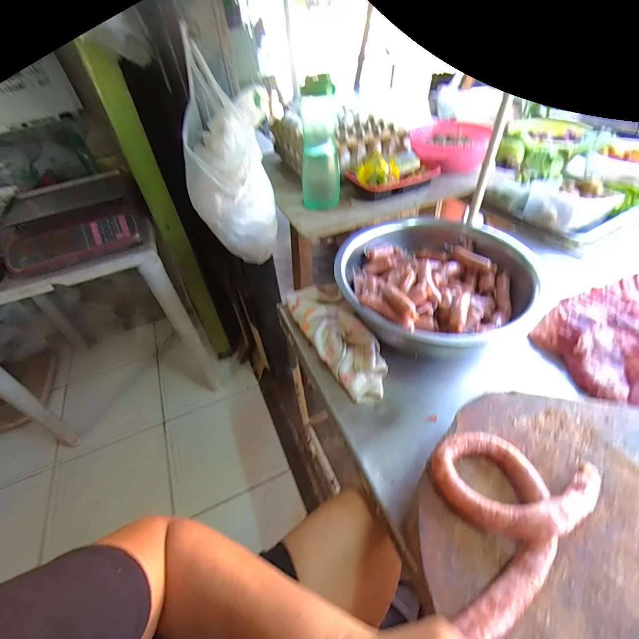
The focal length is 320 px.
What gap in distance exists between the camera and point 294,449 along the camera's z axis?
1.20 meters

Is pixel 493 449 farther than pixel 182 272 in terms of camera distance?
No

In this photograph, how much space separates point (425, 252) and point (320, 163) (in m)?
0.31

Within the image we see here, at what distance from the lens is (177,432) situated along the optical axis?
1242 millimetres

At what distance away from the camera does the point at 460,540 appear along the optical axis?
1.086 ft

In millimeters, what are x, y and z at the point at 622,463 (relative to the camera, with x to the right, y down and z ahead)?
(356, 169, 379)

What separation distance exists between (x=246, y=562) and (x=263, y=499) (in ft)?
2.83

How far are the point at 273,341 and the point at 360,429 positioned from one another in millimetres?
826

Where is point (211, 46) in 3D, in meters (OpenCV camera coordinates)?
(-0.230, -0.584, 0.690)

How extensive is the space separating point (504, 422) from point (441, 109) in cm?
118.3

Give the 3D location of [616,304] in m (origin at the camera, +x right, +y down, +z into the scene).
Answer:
(0.566, -0.030, 0.616)

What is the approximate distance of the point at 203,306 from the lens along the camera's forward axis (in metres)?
1.33

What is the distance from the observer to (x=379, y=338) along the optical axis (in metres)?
0.62

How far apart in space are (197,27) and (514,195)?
0.86 meters

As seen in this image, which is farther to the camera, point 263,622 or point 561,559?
point 561,559

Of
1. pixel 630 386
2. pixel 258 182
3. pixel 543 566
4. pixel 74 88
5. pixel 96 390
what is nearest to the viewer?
pixel 543 566

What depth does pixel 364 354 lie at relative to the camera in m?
0.60

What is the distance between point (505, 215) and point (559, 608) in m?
0.92

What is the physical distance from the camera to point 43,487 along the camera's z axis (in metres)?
1.15

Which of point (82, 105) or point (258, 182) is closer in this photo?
point (258, 182)

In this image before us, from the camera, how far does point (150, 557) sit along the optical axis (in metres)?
0.29

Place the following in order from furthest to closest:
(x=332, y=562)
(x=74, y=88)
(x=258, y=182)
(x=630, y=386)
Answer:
(x=74, y=88)
(x=258, y=182)
(x=630, y=386)
(x=332, y=562)

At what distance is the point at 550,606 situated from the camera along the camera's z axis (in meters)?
0.29
